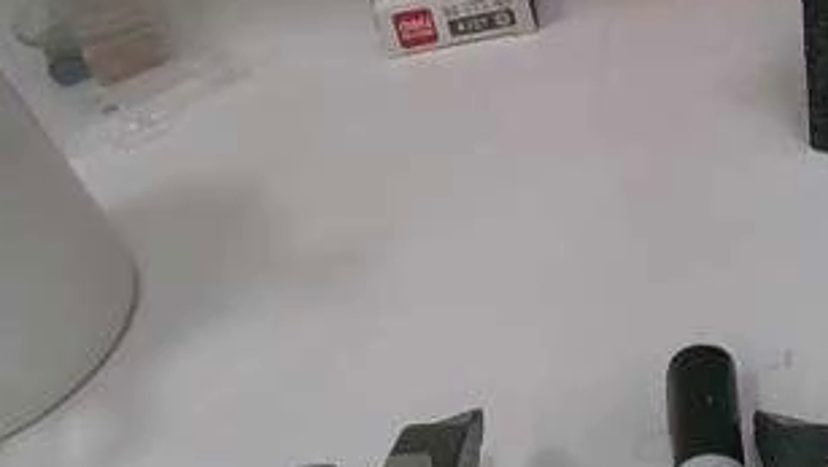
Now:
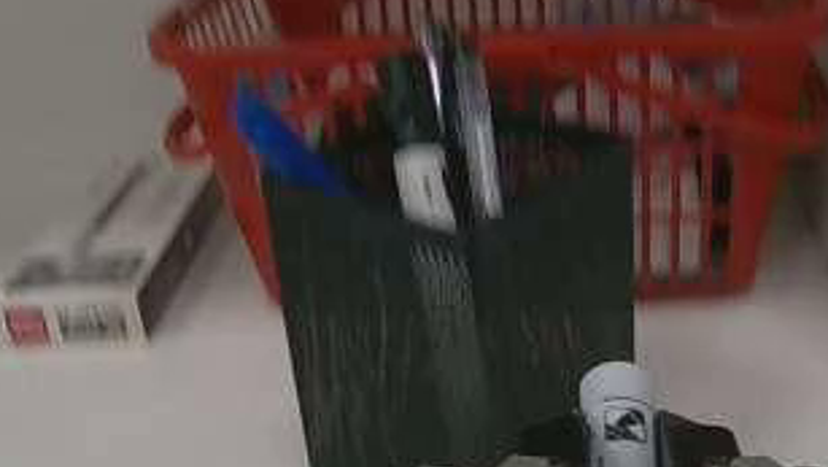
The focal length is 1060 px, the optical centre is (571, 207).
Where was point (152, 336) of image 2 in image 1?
[538, 24]
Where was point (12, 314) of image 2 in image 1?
[400, 18]
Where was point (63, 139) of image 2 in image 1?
out of view
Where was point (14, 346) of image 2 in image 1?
[403, 53]
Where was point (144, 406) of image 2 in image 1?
[567, 87]
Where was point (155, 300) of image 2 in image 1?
out of view
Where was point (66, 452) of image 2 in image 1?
[514, 136]
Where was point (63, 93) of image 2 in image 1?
out of view
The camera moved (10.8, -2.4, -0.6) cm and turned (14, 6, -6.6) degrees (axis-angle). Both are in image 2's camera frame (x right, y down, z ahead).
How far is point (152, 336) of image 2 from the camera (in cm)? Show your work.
Match in image 1: (538, 24)
Lens distortion: small
Without the rotation = (538, 24) rotated by (-14, -6, 6.6) degrees = (433, 275)
Parallax in x = 433 − 152 = 281 px
Pixels from centre = 433 − 571 = -138 px
Depth = (focal length × move right − pixels from centre × move ahead) / parallax = (1060 × 10.8 − (-138) × (-0.6)) / 281 = (11448 − 82.8) / 281 = 11365.2 / 281 = 40.4 cm
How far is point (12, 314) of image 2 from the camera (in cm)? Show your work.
Match in image 1: (400, 18)
Lens distortion: small
Without the rotation = (400, 18) rotated by (-14, -6, 6.6) degrees = (295, 253)
Parallax in x = 295 − 12 = 283 px
Pixels from centre = 295 − 571 = -276 px
Depth = (focal length × move right − pixels from centre × move ahead) / parallax = (1060 × 10.8 − (-276) × (-0.6)) / 283 = (11448 − 165.6) / 283 = 11282.4 / 283 = 39.9 cm
